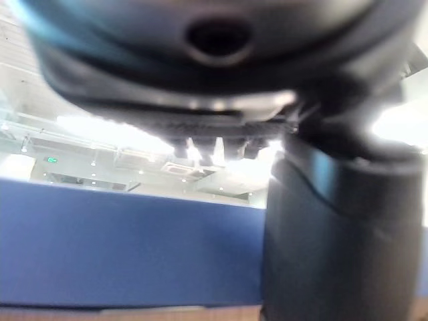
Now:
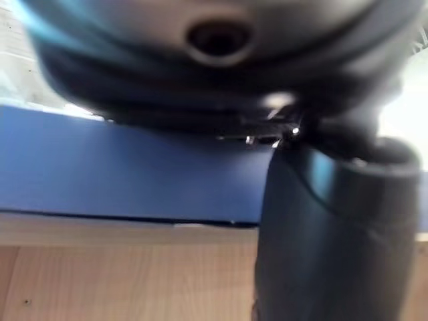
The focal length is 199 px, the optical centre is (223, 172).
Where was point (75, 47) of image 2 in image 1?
on the gripper
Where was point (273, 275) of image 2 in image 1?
on the gripper
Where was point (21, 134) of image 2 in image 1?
out of view
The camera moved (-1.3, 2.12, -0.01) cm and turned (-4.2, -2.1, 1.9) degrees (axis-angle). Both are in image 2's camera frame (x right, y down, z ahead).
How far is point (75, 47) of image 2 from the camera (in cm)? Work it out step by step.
Match in image 1: it moves with the camera, so can't triangulate
Depth ≈ 4.0 cm
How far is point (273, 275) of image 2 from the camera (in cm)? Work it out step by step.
Match in image 1: it moves with the camera, so can't triangulate
Depth ≈ 6.9 cm
